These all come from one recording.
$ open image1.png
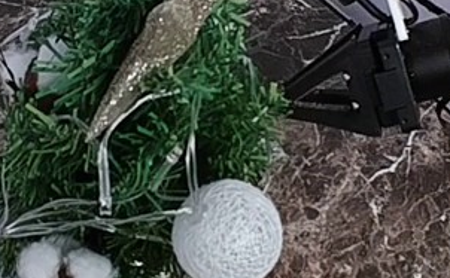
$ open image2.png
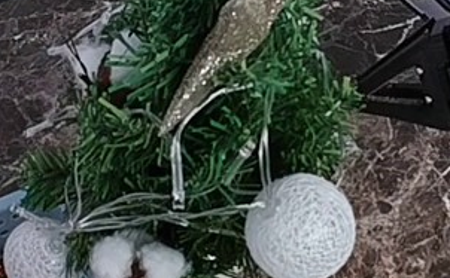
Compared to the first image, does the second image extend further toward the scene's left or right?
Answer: left
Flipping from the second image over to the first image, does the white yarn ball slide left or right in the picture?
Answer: left
